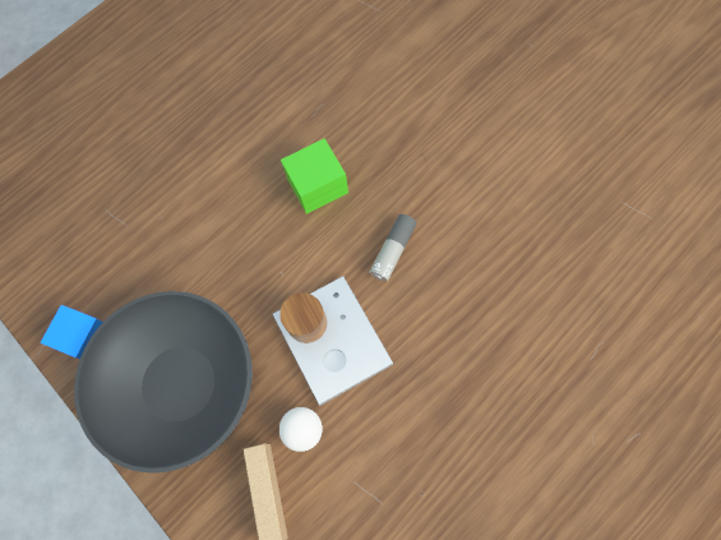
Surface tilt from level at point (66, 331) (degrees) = 0
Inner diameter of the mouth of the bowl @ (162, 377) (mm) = 159
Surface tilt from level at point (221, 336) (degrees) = 36
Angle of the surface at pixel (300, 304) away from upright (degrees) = 90
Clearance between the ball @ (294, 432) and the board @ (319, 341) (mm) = 9
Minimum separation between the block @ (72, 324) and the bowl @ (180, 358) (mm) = 12
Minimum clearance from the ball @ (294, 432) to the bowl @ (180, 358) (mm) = 35
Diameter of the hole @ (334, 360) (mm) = 23
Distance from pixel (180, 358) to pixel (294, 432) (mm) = 148
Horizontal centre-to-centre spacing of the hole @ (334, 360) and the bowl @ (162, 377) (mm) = 158
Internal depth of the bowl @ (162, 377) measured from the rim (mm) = 42
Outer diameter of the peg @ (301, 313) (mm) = 41
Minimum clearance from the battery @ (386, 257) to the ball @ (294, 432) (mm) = 146
